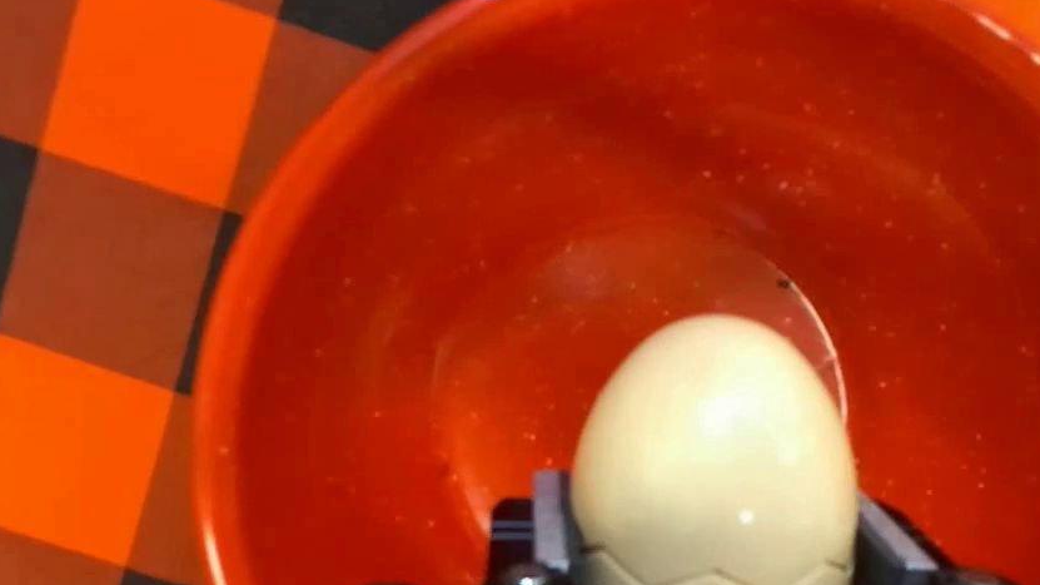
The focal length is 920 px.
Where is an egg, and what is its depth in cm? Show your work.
Position in the image: (717, 451)
Opposite edges: (584, 546), (857, 501)
Size in the image = sqrt((857 - 584)**2 + (546 - 501)**2) = 277 px
True size ~ 4.2 cm
Distance = focal length * true size / size in the image = 920 * 4.2 / 277 = 13.9 cm
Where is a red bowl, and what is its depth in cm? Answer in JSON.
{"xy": [1028, 327], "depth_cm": 16.3}
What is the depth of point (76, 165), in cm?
19.0
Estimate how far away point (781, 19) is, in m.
0.143
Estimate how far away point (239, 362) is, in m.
0.142
